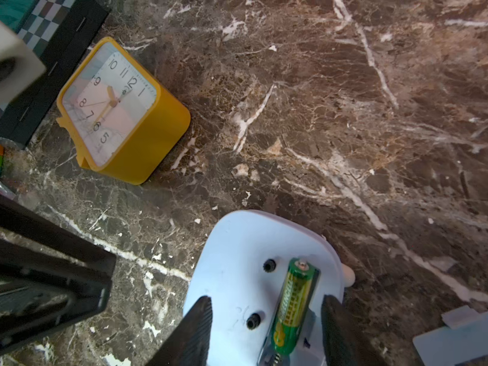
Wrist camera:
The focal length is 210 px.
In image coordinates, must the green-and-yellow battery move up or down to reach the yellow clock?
up

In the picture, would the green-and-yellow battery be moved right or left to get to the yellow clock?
left

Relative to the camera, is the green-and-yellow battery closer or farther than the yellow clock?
closer

